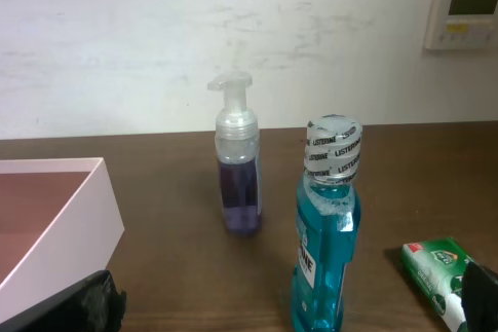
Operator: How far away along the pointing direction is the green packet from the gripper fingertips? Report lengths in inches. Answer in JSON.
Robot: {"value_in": 6.4}
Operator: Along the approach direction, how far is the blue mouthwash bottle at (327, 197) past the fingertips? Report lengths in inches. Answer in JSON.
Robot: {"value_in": 3.7}
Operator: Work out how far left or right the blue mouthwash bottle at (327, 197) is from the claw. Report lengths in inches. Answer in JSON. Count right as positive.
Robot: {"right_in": 1.1}
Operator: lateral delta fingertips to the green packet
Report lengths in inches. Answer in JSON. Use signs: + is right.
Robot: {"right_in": 5.5}
